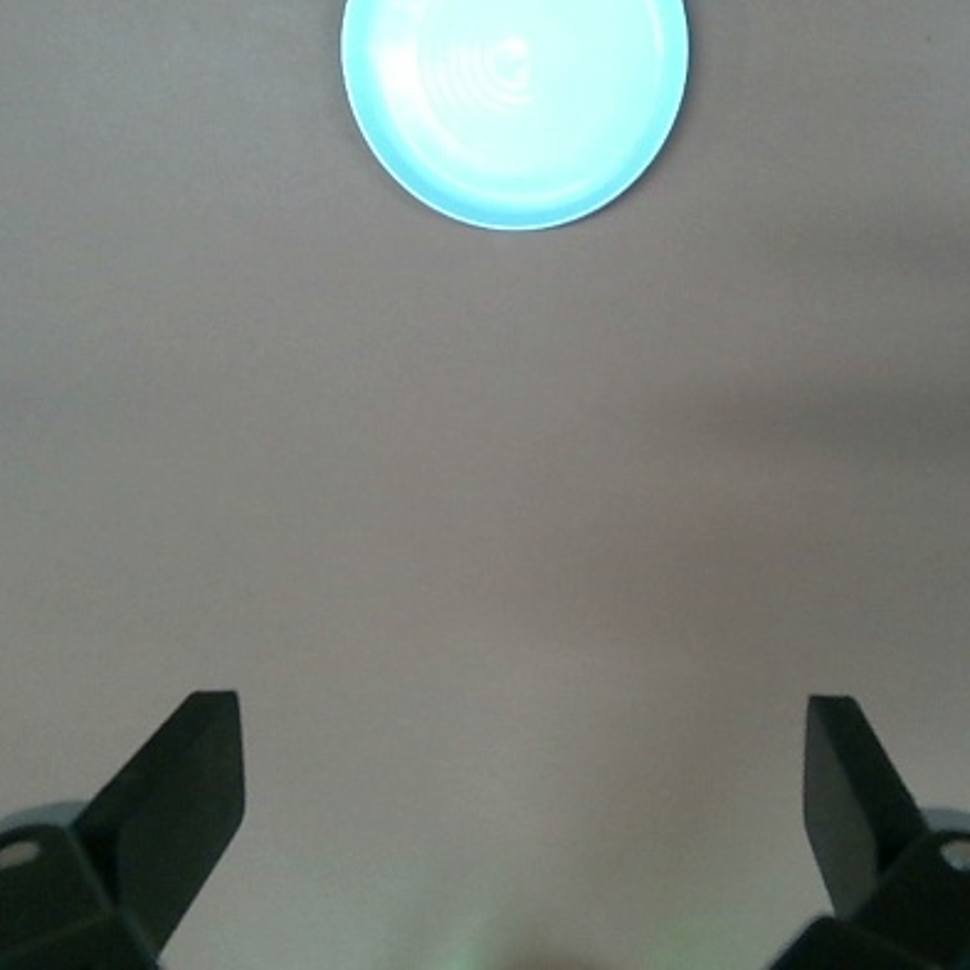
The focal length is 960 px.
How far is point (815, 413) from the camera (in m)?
0.57
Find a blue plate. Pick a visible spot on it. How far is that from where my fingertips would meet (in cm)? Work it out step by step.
Where the fingertips would meet: pixel (522, 749), depth: about 16.4 cm
Blue plate: pixel (517, 45), depth: about 52.1 cm
Ahead = object depth - fingertip depth = 52.1 - 16.4 = 35.7 cm
Right of the fingertips: about -2.6 cm
Down from the fingertips: about -24.9 cm
Total distance = sqrt(ahead^2 + right^2 + down^2) = sqrt(35.7^2 + (-2.6)^2 + (-24.9)^2) = 43.6 cm
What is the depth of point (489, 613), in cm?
61.3
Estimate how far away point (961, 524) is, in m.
0.58
